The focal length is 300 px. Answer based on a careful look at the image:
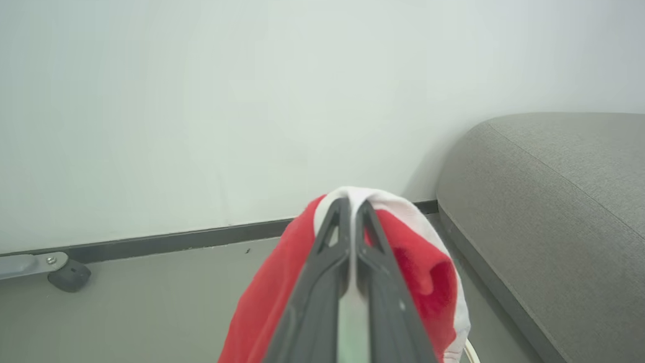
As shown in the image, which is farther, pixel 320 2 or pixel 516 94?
pixel 516 94

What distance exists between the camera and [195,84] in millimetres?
495

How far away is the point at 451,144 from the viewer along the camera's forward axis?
0.698 metres

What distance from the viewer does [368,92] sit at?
57.3 centimetres

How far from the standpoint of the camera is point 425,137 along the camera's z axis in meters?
0.667

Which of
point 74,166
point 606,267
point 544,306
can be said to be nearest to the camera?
point 606,267

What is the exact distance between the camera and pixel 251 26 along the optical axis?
46.7 centimetres

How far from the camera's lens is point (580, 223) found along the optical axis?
15.47 inches

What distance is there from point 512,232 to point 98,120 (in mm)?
710

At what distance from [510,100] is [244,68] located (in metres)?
0.581

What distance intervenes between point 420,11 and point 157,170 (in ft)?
1.778

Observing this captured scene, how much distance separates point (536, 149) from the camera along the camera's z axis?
49.0 cm

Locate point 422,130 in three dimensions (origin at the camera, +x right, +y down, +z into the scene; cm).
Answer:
(22.4, -11.2, 65.3)

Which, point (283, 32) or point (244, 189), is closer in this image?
point (283, 32)

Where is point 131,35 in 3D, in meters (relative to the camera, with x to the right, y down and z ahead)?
(-0.266, -0.204, 0.439)

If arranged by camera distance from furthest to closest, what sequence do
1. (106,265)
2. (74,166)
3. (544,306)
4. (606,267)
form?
(106,265)
(74,166)
(544,306)
(606,267)

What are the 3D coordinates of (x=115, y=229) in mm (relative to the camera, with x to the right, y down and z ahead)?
(-408, 95, 607)

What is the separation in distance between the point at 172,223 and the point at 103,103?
10.24 inches

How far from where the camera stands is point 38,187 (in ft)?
1.713

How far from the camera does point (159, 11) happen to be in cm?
43.1

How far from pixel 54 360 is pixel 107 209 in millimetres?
259

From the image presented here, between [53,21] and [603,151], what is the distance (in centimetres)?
84.7
